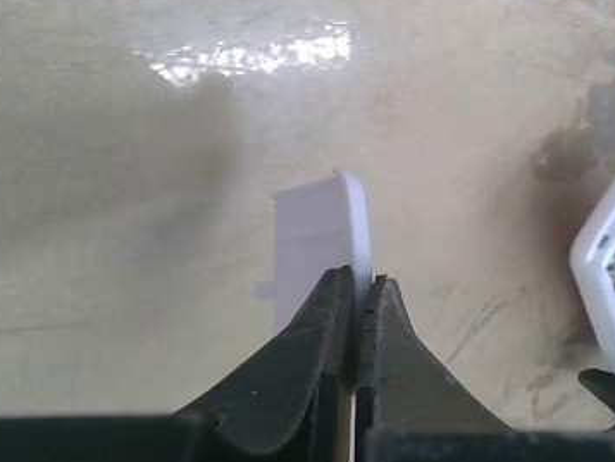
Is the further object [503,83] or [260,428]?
[503,83]

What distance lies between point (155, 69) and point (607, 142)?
179mm

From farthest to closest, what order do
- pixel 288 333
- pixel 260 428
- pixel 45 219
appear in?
pixel 45 219 → pixel 288 333 → pixel 260 428

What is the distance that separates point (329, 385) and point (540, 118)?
174mm

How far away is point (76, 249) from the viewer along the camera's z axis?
0.581 ft

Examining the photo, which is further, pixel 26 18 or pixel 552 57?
pixel 552 57

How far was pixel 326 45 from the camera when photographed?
0.181 m

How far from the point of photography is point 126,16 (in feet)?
0.512

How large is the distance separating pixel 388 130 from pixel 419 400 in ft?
0.436

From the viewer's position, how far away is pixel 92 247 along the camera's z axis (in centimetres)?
17.9

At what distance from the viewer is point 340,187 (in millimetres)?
146

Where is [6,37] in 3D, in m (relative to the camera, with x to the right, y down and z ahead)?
(-0.063, -0.041, 0.148)

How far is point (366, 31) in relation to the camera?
18.4 centimetres

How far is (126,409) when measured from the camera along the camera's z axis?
207 millimetres

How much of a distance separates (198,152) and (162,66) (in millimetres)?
25

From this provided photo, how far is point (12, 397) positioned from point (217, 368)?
2.18 inches

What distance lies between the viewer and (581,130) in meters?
0.243

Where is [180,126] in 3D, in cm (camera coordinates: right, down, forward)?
(-3.2, -2.7, 17.4)

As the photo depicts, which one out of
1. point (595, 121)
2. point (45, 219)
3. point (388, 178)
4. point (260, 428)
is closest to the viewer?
point (260, 428)

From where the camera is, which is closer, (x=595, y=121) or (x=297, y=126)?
(x=297, y=126)

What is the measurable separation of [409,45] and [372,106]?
0.021 metres

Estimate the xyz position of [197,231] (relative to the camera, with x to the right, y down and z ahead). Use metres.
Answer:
(-0.029, 0.000, 0.190)

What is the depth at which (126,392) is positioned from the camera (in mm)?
204
